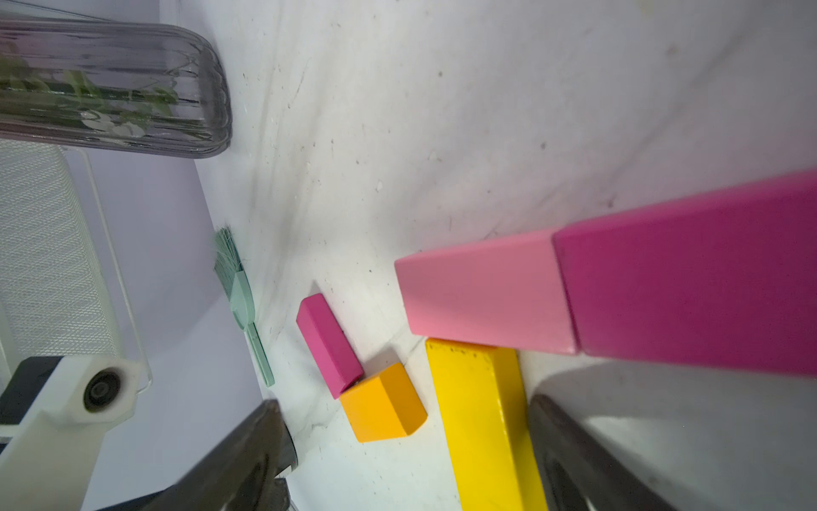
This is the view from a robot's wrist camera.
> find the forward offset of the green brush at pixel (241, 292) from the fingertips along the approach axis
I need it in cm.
About 23.7 cm.
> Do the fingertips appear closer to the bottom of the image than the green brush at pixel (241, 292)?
Yes.
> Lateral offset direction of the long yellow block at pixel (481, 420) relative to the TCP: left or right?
Right.
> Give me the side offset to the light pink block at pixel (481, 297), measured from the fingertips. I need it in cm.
Right 2.3 cm.
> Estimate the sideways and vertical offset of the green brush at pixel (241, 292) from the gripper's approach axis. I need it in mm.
Left 206 mm, down 118 mm.
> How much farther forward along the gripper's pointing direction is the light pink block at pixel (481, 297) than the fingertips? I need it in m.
About 0.008 m.
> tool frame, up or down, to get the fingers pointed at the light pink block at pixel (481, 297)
Up.
